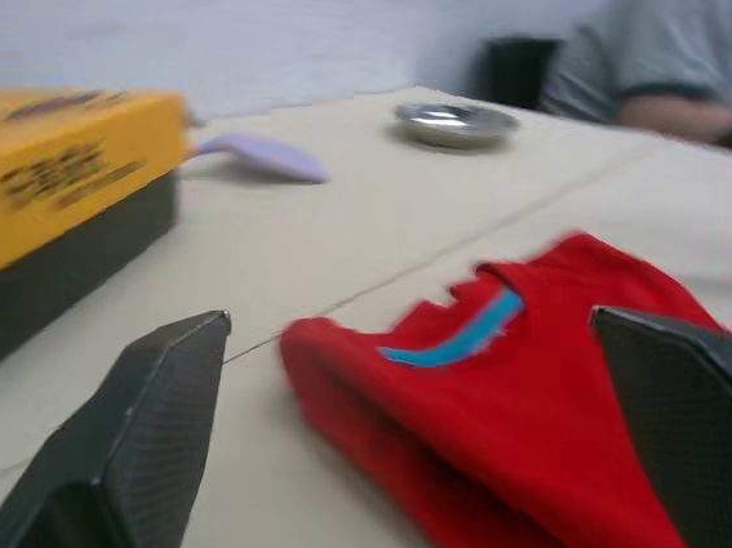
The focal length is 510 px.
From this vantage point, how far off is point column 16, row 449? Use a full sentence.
Measured from the camera, point column 16, row 449 is 6.9 inches away.
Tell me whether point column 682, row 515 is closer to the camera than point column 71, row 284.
Yes
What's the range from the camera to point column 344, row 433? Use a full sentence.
Along the camera's viewing axis, point column 344, row 433 is 7.3 inches out.
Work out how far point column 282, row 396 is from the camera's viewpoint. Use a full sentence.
Point column 282, row 396 appears at a camera distance of 8.0 inches.
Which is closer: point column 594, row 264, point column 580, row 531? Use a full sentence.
The nearer to the camera, of point column 594, row 264 and point column 580, row 531, is point column 580, row 531.
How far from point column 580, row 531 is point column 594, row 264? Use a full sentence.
The 3D distance between point column 594, row 264 and point column 580, row 531 comes to 8.0 inches.
